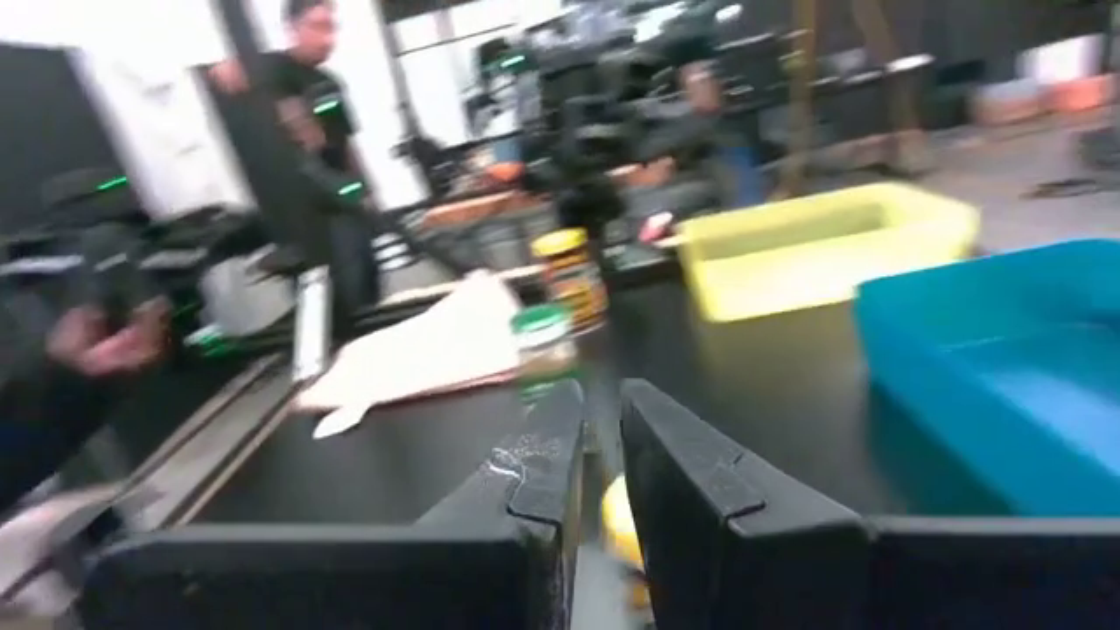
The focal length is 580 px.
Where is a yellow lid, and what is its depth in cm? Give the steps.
Position in the image: (557, 242)
Endpoints: (532, 249), (584, 234)
Size in the image = sqrt((584 - 532)^2 + (249 - 234)^2) = 54 px
Physical size: about 5.8 cm
Depth = focal length * physical size / size in the image = 580 * 5.8 / 54 = 62.3 cm
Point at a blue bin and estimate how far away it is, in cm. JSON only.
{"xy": [989, 331], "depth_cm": 42.9}
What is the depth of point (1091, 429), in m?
0.33
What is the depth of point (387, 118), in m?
3.06
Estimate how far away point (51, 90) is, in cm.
233.3
